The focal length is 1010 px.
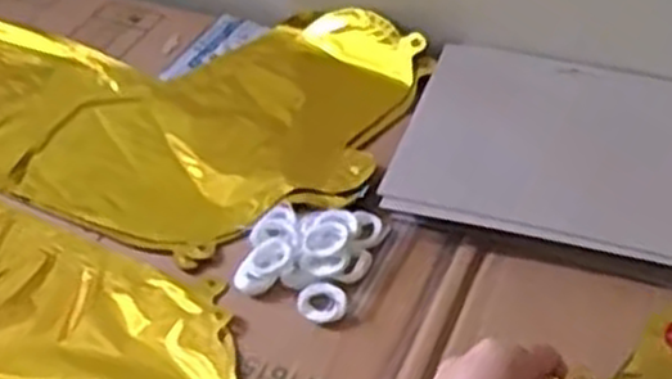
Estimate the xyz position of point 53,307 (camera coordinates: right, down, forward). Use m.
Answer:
(-0.160, 0.066, 0.591)

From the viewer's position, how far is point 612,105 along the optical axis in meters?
0.682

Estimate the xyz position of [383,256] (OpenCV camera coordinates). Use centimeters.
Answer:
(2.9, 4.0, 60.7)

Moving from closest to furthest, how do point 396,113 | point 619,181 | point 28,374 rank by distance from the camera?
point 28,374, point 619,181, point 396,113

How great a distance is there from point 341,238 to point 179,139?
6.02 inches

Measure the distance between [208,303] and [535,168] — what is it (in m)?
0.222

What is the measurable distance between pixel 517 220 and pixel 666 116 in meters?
0.139

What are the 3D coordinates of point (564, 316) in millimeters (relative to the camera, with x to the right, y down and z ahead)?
(129, 72, 570)

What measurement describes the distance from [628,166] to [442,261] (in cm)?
14.0

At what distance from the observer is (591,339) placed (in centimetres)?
55.6

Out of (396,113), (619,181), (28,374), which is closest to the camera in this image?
(28,374)

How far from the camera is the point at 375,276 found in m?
0.597

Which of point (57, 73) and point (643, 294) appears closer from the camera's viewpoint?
point (643, 294)

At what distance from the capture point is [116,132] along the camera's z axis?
0.695 metres

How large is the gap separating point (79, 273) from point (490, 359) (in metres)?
0.265

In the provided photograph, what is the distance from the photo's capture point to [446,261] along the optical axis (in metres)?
0.607

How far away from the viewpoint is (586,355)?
21.58 inches

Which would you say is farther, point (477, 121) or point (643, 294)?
point (477, 121)

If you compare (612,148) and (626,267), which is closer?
(626,267)

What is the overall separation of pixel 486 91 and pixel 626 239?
6.05 inches

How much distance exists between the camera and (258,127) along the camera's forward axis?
2.338 ft

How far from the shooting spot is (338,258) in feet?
1.952

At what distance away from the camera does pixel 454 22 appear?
0.726 meters
